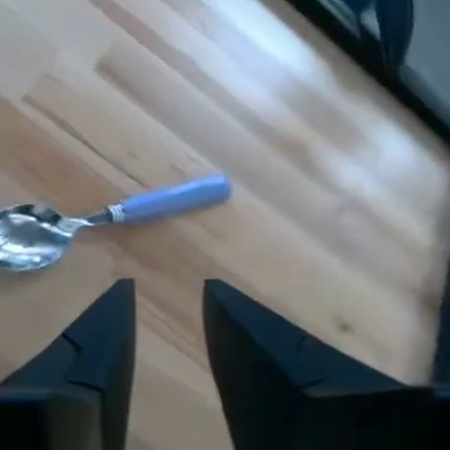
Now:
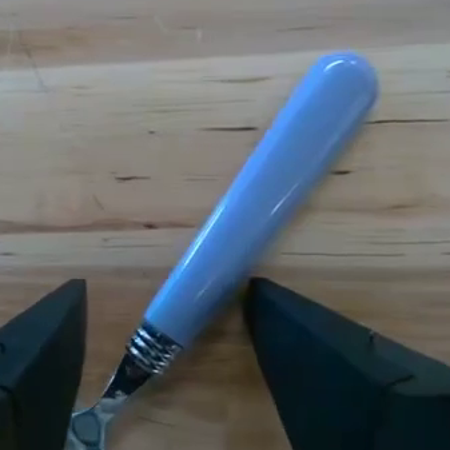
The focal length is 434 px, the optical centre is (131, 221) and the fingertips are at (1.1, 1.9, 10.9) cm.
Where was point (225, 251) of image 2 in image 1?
[157, 206]
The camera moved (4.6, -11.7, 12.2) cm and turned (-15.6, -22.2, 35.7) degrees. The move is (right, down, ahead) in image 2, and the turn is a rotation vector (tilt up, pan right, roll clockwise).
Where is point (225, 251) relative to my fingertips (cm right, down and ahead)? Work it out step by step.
In image 1: (157, 206)
Lens distortion: small
Corrected for the turn = (157, 206) rotated by (15.6, 22.2, -35.7) degrees = (278, 11)
Disparity in y = 11 - 251 = -240 px
Pixels from centre = 11 - 221 = -210 px
Depth = (focal length · move down - pixels from centre · move ahead) / disparity = (434 · (-11.7) - (-210) · 12.2) / (-240) = (-5077.8 - (-2562)) / (-240) = -2515.8 / (-240) = 10.5 cm
Right of the camera = (x - centre x) · depth / focal length = (225 - 131) · 10.5 / 434 = 2.3 cm
Down from the camera = (y - centre y) · depth / focal length = (251 - 221) · 10.5 / 434 = 0.7 cm
From the fingertips = (right, down, depth) - fingertips = (2.3, 0.7, 10.5) - (1.1, 1.9, 10.9) = (1.2, -1.2, -0.4) cm
If I closed now, would that point be between the fingertips? maybe
